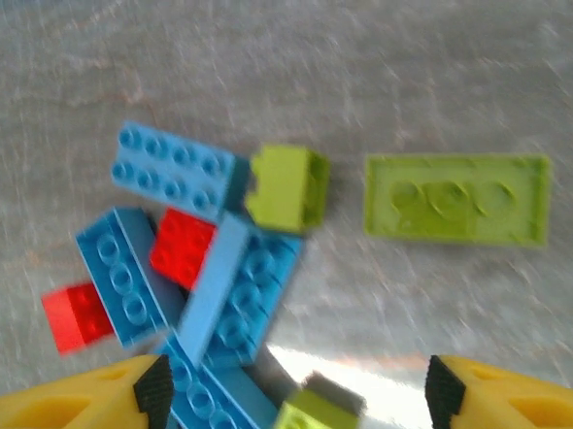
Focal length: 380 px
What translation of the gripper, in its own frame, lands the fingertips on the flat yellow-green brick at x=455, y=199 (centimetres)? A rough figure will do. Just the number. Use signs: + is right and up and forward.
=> [6, 2, 7]
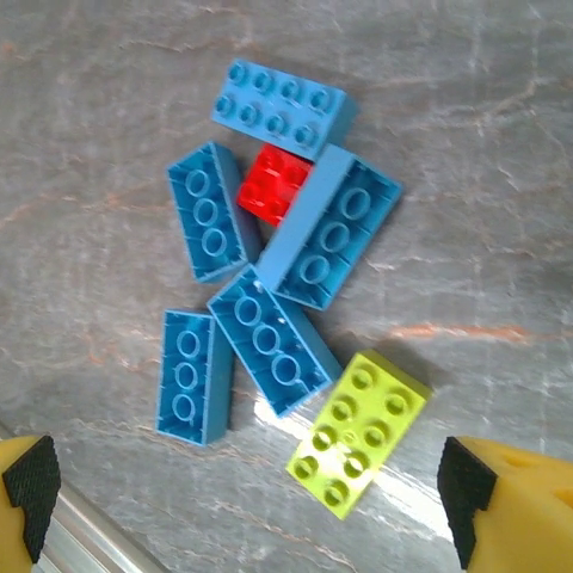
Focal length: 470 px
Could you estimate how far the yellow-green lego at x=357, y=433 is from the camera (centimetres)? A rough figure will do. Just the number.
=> 19
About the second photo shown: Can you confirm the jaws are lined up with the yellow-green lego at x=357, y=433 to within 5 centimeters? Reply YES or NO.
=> NO
